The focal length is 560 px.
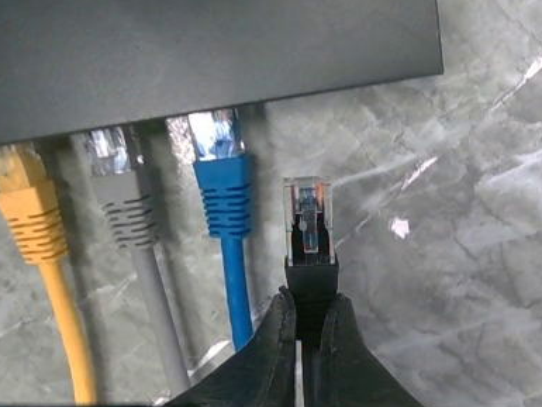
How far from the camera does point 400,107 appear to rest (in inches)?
5.86

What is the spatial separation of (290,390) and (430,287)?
0.085 metres

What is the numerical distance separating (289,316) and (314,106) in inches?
2.37

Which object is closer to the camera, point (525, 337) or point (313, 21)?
point (313, 21)

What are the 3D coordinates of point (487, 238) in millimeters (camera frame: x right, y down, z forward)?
(62, 10, 152)

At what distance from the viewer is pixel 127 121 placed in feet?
0.452

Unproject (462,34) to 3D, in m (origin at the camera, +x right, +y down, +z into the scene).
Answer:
(0.050, -0.044, 0.142)

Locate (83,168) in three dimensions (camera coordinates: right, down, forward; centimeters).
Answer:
(-5.4, -1.0, 16.9)

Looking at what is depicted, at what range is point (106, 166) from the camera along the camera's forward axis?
151 mm

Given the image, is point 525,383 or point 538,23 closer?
point 538,23

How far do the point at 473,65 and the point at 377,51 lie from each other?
3.5 cm

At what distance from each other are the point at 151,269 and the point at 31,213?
0.035 metres

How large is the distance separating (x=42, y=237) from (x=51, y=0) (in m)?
0.062

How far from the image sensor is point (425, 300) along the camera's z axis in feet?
0.522

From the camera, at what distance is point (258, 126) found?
0.157 metres

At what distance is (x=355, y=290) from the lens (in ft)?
0.532

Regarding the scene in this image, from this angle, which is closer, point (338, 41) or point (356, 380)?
point (356, 380)

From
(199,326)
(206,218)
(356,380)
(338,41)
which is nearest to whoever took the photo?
(356,380)

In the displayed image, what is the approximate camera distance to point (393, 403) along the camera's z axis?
7.6 centimetres

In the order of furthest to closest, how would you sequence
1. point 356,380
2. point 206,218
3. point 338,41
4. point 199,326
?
point 199,326, point 206,218, point 338,41, point 356,380

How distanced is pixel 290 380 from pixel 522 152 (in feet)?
0.318

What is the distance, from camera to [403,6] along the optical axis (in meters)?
0.121

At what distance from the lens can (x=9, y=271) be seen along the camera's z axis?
0.181 meters
